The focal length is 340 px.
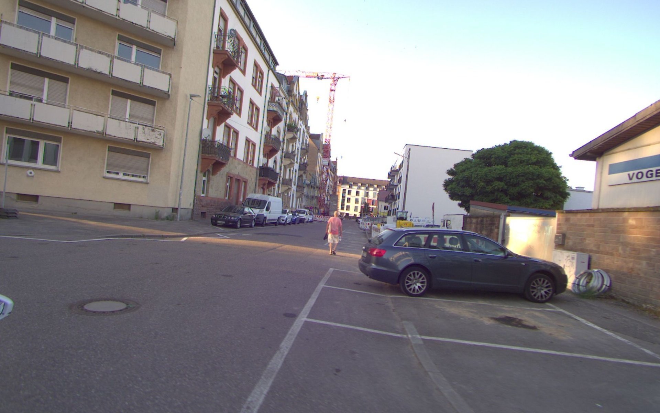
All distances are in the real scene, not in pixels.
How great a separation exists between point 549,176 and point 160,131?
70.7ft

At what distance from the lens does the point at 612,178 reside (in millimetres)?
9322

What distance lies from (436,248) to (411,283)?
202 cm

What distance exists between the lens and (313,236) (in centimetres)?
2143

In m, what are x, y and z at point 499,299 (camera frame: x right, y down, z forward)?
(3.80, 1.82, 7.67)

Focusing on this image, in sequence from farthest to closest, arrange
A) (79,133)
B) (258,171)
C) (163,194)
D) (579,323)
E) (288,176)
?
(288,176)
(258,171)
(163,194)
(79,133)
(579,323)

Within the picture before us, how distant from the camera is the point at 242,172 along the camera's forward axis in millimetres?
30989

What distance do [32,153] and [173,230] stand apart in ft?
35.8

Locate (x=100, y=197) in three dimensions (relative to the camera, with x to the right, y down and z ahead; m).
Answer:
(-11.99, -0.93, 17.64)

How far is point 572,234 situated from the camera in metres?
10.2

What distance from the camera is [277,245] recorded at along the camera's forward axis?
1377cm

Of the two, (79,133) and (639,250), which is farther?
(79,133)

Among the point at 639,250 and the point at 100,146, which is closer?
the point at 639,250

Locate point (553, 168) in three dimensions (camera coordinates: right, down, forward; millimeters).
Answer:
(13138, -2687, 20025)

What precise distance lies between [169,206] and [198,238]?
24.6 feet

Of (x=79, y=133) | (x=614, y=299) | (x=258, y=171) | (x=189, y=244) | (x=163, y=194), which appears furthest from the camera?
(x=258, y=171)

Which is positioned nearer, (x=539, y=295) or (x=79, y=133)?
(x=539, y=295)

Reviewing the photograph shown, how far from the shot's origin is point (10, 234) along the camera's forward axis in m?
9.72

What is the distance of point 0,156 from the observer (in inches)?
598

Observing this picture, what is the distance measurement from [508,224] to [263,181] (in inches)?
1018

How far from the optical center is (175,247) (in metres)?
10.3

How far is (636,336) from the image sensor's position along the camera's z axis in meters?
5.54

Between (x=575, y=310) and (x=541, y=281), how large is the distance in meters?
0.82
